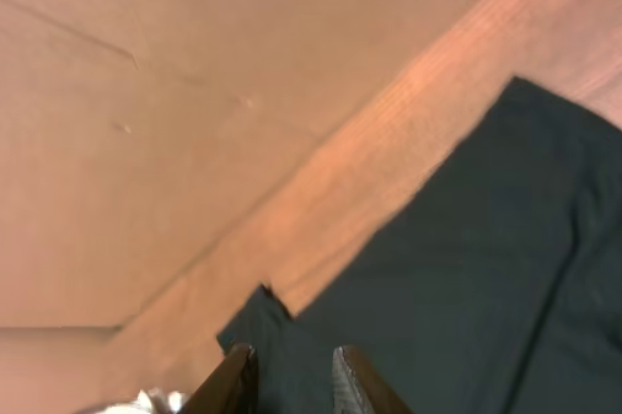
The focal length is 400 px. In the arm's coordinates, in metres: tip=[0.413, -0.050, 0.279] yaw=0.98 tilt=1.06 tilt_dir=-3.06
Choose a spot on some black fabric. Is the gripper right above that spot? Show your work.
Black fabric: at (509, 301)
Where the gripper would land: (599, 360)
Error right in the picture ≈ -0.054 m
Error up in the picture ≈ 0.045 m
Picture right, in the arm's axes = (cos(yaw), sin(yaw)) = (cos(0.98), sin(0.98)) = (0.557, 0.830)
Picture up, in the arm's axes = (-sin(yaw), cos(yaw)) = (-0.830, 0.557)
Move = error right * picture right + error up * picture up = -0.054 * (0.557, 0.830) + 0.045 * (-0.830, 0.557) = (-0.067, -0.020) m
Goal = tip + move = (0.413, -0.050) + (-0.067, -0.020) = (0.346, -0.070) m
Distance to move = sqrt((-0.067)^2 + (-0.020)^2) = 0.070 m
Lined up (within 0.02 m)? 0.070 >= 0.02, so no
